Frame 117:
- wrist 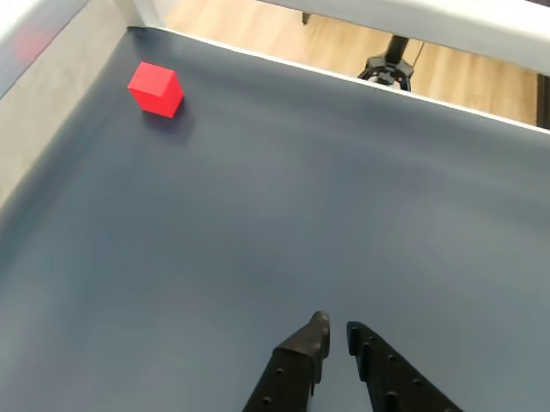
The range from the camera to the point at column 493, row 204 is 9.4 inches.
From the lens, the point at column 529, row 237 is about 9.0 inches away.
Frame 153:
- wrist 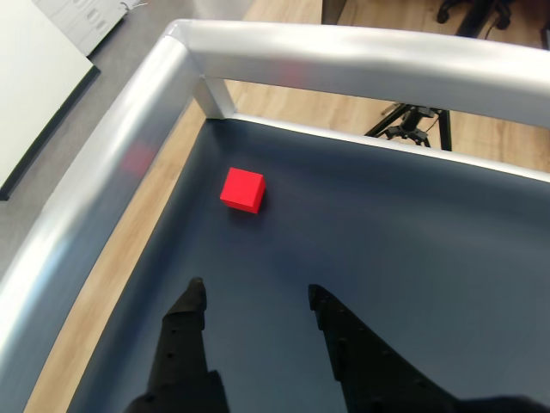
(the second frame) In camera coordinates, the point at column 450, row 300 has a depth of 7.5 inches.
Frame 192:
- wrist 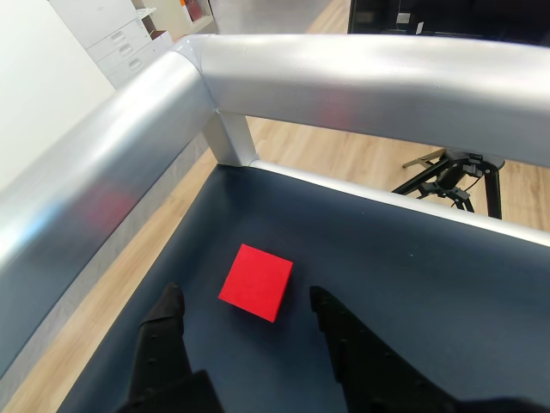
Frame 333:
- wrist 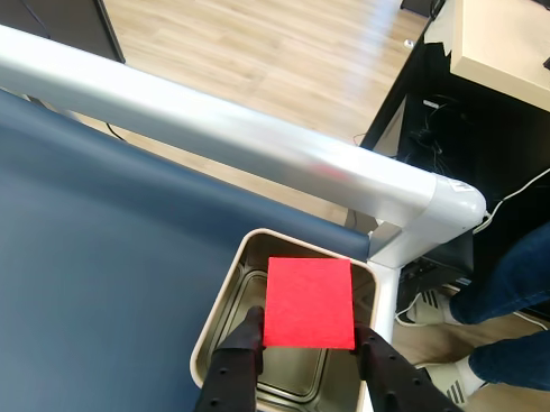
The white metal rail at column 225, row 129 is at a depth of 7.0 inches.
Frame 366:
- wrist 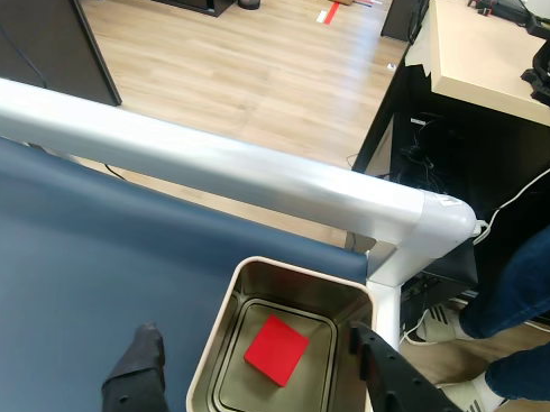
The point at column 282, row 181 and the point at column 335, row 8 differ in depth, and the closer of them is the point at column 282, row 181.
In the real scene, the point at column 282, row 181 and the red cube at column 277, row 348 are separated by 4.4 inches, point to point.
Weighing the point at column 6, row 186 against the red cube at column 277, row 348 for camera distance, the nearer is the red cube at column 277, row 348.
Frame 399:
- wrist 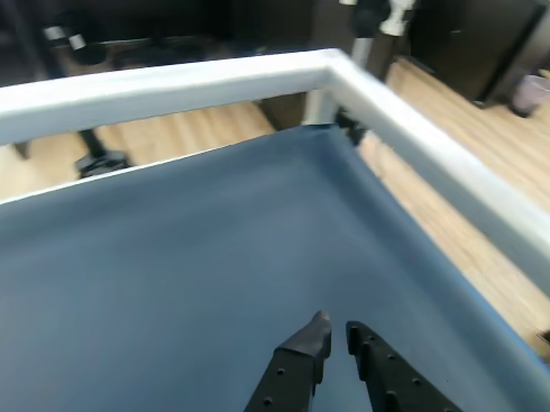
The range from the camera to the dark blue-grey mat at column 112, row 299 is 9.5 inches.
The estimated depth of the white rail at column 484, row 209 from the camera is 8.4 inches.
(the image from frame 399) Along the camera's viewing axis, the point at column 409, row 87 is 68.4 inches out.
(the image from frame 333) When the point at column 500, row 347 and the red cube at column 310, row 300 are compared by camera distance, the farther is the point at column 500, row 347.
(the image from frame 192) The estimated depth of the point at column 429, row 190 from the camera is 18.2 inches.
